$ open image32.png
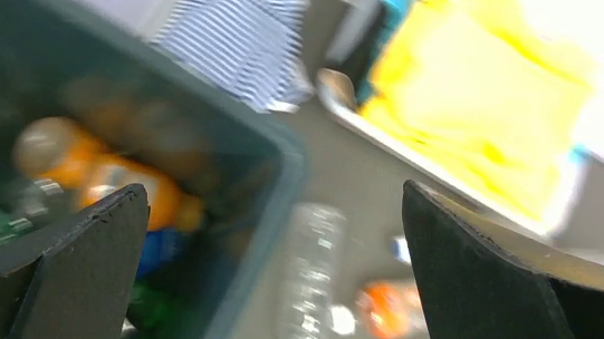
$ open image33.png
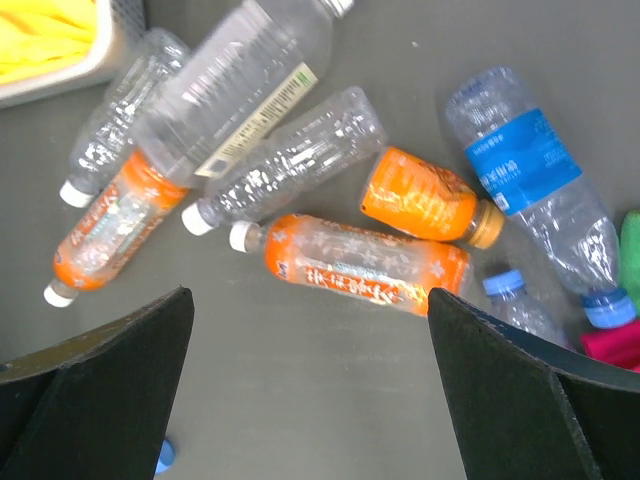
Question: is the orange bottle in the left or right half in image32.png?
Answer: Left.

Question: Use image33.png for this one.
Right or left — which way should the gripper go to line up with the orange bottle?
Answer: Right.

